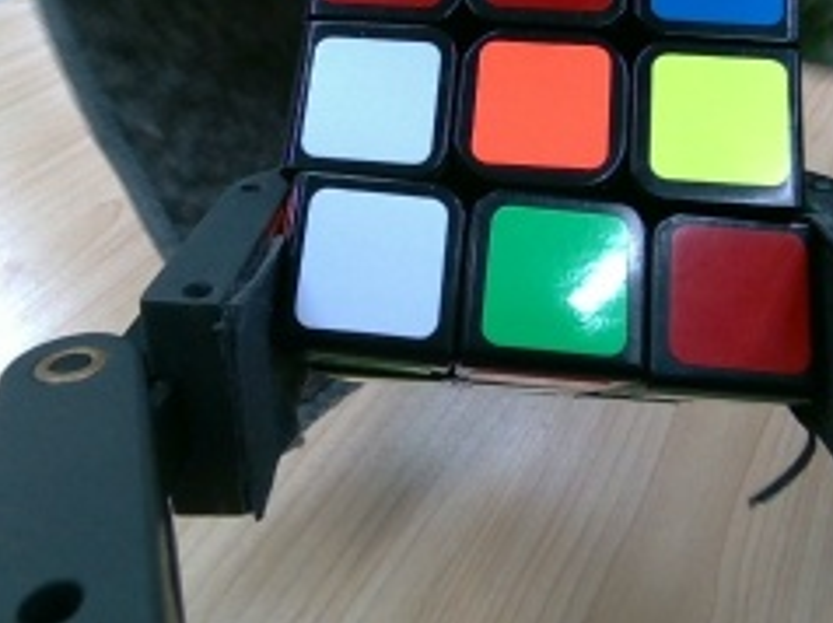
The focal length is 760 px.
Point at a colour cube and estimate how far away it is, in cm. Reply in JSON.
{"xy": [544, 166], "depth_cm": 8.9}
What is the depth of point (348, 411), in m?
0.205
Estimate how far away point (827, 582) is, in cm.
16.4
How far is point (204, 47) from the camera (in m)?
0.137
